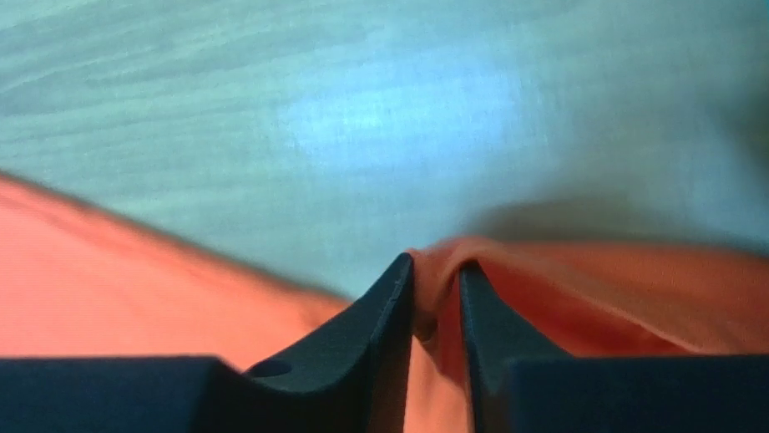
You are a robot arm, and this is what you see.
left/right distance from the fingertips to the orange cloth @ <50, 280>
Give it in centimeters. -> Left by 19 cm
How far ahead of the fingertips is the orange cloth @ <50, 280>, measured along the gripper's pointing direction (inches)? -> 2 in
